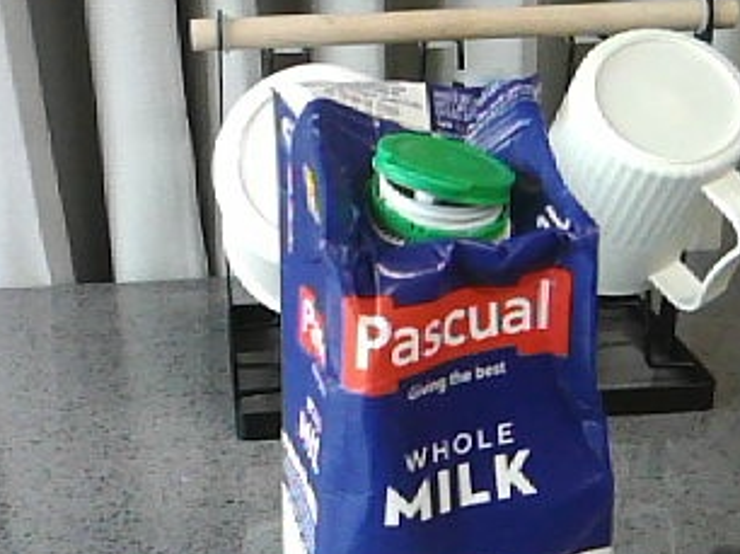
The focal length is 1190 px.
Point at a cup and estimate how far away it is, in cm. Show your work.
Pixel: (654, 124)
Endpoints: (623, 35), (711, 299)
Size in pixels = √((711 − 623)² + (299 − 35)²) = 278 px
Actual size ≈ 11.9 cm
Distance from the camera = focal length × actual size / size in pixels = 1190 × 11.9 / 278 = 50.9 cm
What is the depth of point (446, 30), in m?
0.530
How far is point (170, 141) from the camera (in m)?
0.689
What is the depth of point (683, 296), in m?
0.535
